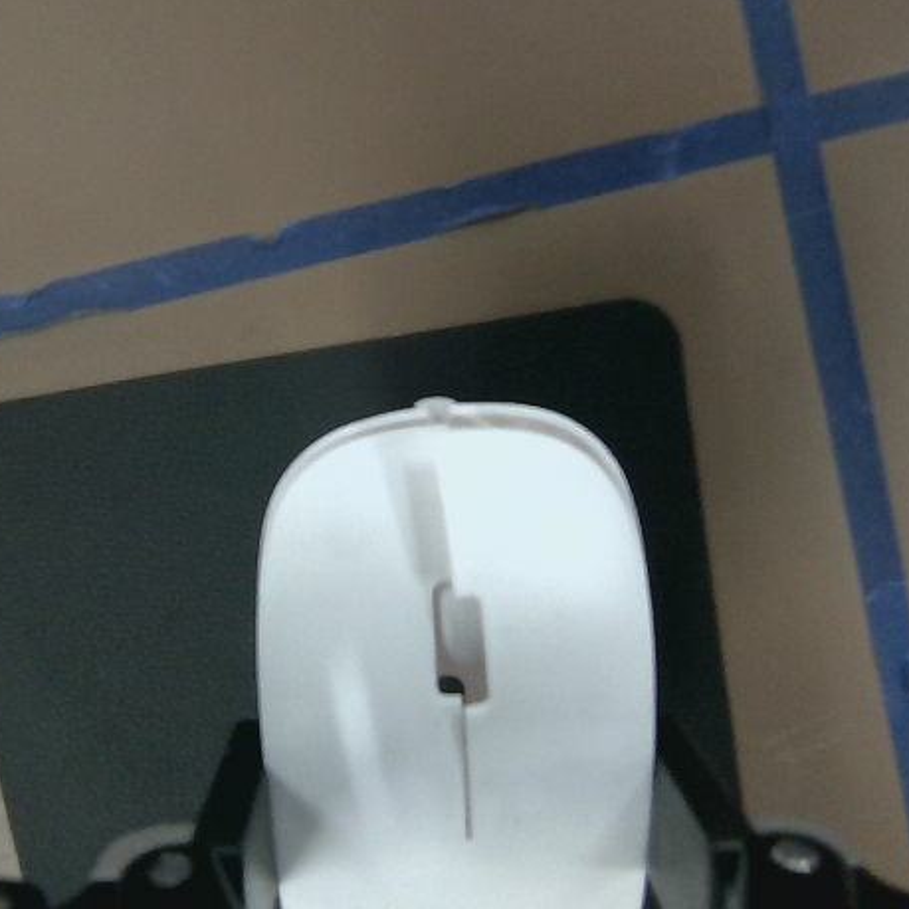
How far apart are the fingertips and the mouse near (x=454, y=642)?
About 3.7 centimeters.
